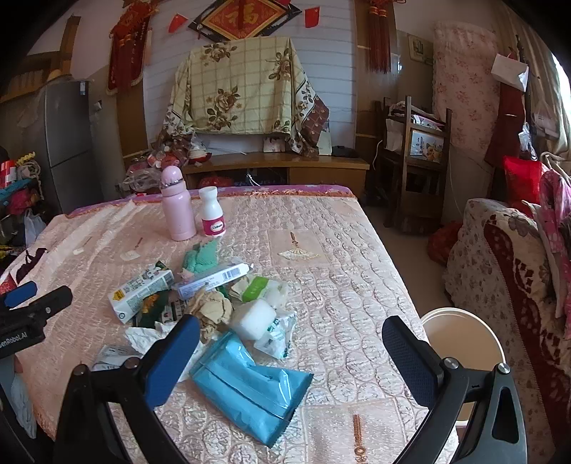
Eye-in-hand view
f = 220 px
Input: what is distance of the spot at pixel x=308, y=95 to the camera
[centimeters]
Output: 122.0
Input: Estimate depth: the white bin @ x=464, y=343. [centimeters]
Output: 36.7
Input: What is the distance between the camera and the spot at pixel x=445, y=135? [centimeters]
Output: 103.7
